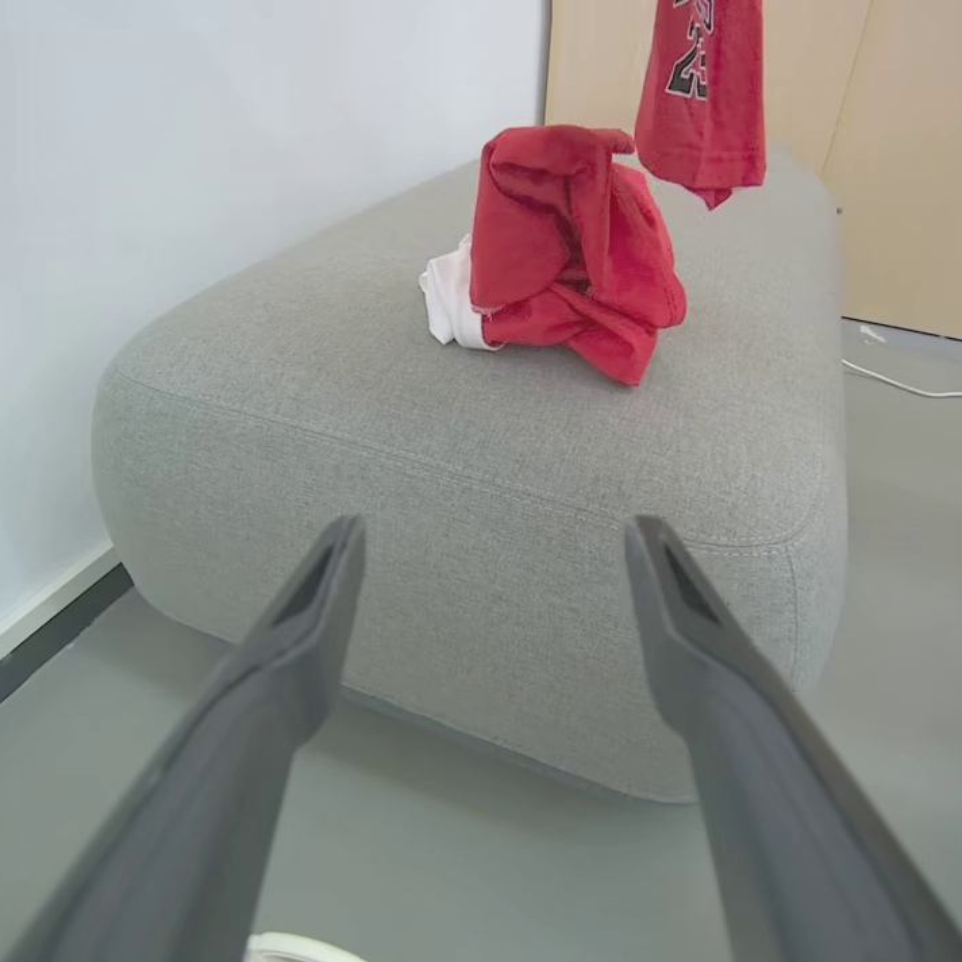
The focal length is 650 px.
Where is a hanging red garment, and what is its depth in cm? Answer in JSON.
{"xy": [701, 93], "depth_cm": 27.0}
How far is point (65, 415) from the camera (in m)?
0.586
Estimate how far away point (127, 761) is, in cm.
55.8
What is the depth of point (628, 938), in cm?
48.5
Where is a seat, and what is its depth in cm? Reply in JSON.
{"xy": [501, 473], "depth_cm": 39.4}
